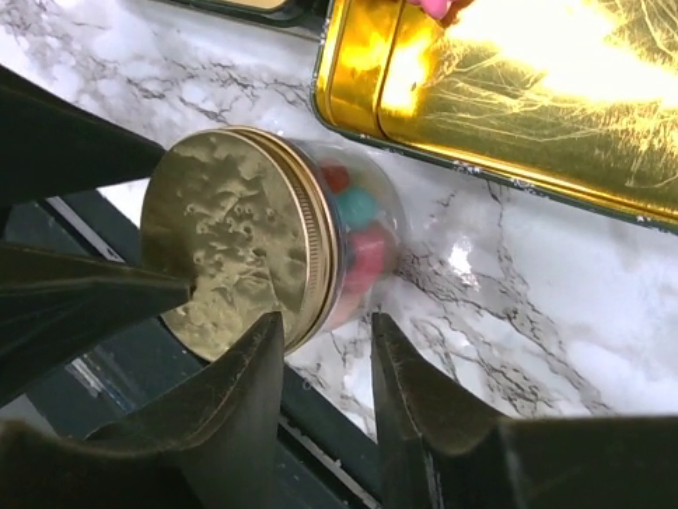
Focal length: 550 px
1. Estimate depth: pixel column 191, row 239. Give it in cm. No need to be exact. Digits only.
19
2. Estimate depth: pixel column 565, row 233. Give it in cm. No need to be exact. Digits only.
19
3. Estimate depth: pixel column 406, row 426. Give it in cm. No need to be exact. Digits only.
7
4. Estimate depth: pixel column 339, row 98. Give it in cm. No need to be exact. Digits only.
19
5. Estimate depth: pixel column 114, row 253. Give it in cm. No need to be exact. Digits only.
32
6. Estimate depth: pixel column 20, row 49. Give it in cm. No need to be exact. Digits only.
35
